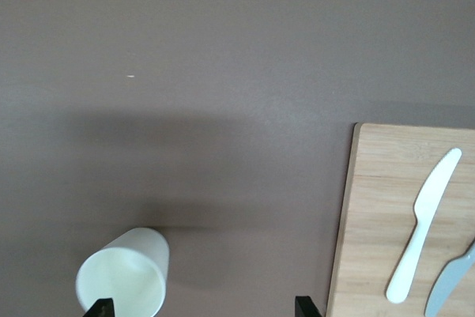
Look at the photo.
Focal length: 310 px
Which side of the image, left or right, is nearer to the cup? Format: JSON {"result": "left"}
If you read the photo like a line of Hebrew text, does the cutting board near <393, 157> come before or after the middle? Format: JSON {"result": "before"}
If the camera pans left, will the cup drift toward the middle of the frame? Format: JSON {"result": "yes"}
